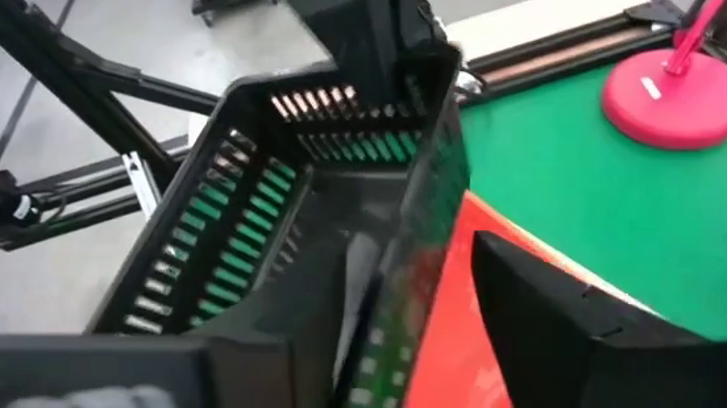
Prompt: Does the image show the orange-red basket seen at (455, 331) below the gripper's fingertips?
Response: Yes

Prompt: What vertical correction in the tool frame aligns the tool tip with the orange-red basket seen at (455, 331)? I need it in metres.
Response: 0.13 metres down

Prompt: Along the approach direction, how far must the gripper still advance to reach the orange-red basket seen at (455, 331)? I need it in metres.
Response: Roughly 0.13 metres

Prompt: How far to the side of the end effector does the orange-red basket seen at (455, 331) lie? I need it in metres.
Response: 0.05 metres right

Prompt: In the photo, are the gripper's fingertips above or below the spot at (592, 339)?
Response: Above

